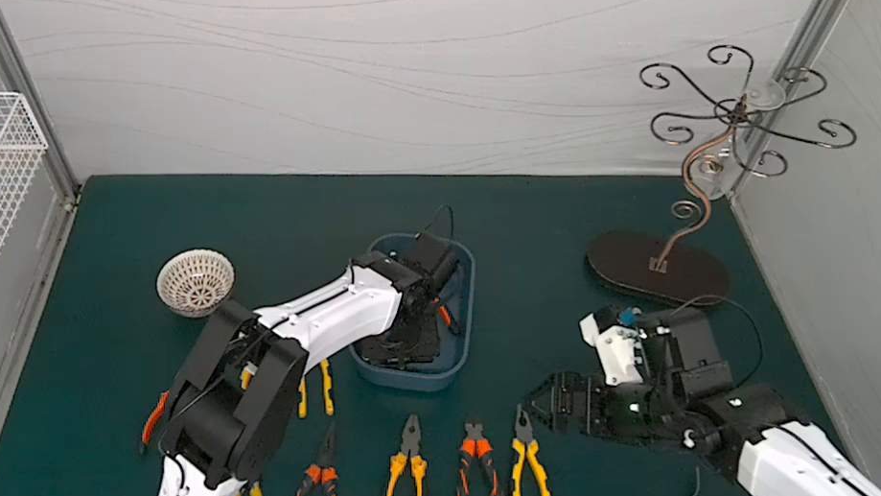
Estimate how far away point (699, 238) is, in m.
1.017
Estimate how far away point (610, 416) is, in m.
0.734
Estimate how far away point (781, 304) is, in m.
1.143
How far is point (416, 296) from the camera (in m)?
0.763
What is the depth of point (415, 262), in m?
0.834
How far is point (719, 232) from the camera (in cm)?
101.8
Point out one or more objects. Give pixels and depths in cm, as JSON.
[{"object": "orange black long nose pliers", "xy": [315, 475], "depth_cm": 88.5}, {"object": "small yellow black pliers", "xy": [524, 446], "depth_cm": 91.4}, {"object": "orange yellow combination pliers", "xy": [410, 453], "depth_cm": 90.9}, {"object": "orange black cutter pliers", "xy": [475, 447], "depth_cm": 91.2}, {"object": "brown metal jewelry stand", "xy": [628, 261], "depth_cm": 111.0}, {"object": "white round strainer", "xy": [197, 282], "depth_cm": 108.2}]
